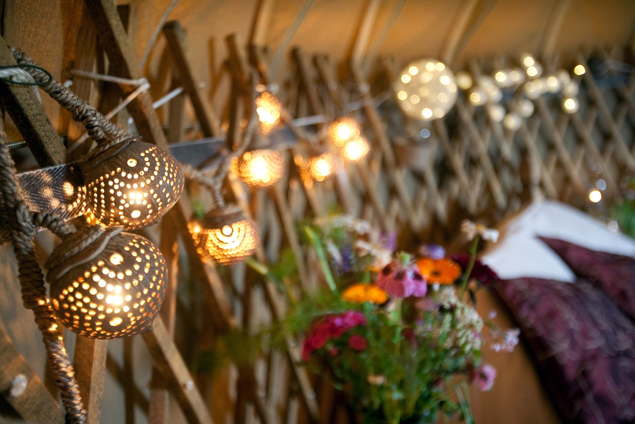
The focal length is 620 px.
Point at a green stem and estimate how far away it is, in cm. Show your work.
Pixel: (321, 258)
Edges: (307, 225), (336, 293)
Size in the image = sqrt((336 - 307)^2 + (293 - 225)^2) = 74 px
True size ≈ 10.4 cm
Depth = focal length * true size / size in the image = 620 * 10.4 / 74 = 87.1 cm
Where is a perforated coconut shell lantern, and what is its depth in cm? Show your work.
Pixel: (106, 282)
Edges: (44, 266), (162, 296)
Size in the image = sqrt((162 - 44)^2 + (296 - 266)^2) = 122 px
True size ≈ 9.8 cm
Depth = focal length * true size / size in the image = 620 * 9.8 / 122 = 49.8 cm
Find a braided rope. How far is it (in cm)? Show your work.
Pixel: (70, 100)
Edges: (11, 49), (117, 136)
Size in the image = sqrt((117 - 11)^2 + (136 - 49)^2) = 137 px
True size ≈ 12.5 cm
Depth = focal length * true size / size in the image = 620 * 12.5 / 137 = 56.6 cm
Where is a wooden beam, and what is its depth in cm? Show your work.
Pixel: (190, 79)
Edges: (167, 23), (214, 136)
Size in the image = sqrt((214 - 167)^2 + (136 - 23)^2) = 122 px
True size ≈ 17.5 cm
Depth = focal length * true size / size in the image = 620 * 17.5 / 122 = 88.9 cm
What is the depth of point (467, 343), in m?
0.75
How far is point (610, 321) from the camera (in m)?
1.11
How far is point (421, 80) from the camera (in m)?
1.21
